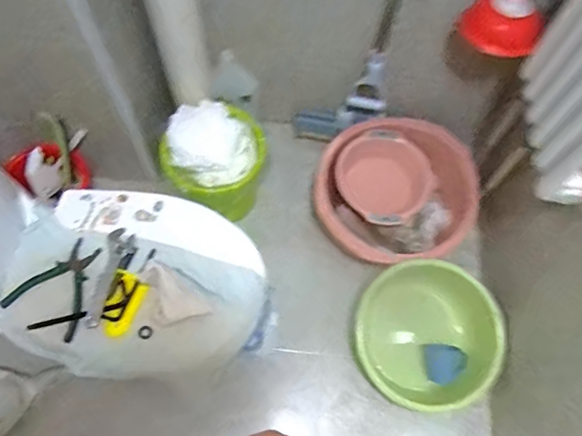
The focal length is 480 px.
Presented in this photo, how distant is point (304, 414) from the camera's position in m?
1.19

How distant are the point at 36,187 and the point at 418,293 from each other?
1.02 meters

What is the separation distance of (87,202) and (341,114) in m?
0.75

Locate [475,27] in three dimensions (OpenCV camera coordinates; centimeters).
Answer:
(40.8, -42.3, 106.7)

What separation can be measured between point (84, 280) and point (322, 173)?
2.238 ft

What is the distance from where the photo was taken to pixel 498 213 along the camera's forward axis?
1.27m

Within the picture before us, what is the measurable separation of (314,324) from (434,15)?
0.81 metres

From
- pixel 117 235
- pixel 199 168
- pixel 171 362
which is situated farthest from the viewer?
pixel 199 168

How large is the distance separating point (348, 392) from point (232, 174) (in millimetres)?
607

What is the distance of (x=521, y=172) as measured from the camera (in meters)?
1.19

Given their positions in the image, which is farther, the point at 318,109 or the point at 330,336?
the point at 318,109

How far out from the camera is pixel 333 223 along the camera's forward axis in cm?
131.7

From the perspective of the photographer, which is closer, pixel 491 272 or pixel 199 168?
pixel 199 168

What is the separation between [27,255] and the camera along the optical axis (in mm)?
890

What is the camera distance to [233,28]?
46.67 inches

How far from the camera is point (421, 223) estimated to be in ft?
4.23

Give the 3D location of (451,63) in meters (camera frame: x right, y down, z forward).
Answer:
(0.414, -0.402, 1.248)

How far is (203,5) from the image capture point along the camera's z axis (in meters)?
1.11

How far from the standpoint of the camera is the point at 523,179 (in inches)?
46.57

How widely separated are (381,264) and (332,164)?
297mm

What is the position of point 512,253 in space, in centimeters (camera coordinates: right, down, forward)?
(56.3, 8.9, 122.6)

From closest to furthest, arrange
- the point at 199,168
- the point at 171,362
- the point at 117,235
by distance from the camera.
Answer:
1. the point at 171,362
2. the point at 117,235
3. the point at 199,168
